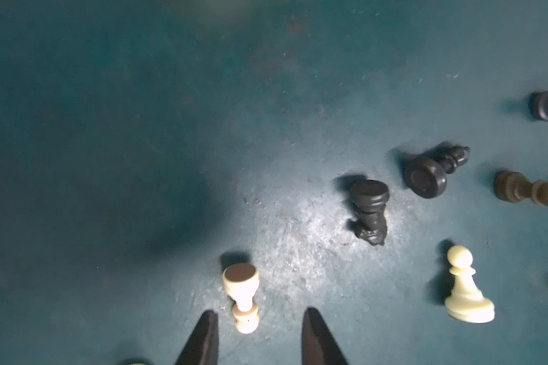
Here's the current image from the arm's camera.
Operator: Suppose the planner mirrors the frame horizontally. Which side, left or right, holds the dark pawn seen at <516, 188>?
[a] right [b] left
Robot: b
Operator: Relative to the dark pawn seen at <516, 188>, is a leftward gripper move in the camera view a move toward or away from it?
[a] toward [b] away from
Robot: b
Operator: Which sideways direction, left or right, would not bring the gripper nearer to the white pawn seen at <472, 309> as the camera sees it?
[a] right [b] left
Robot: b
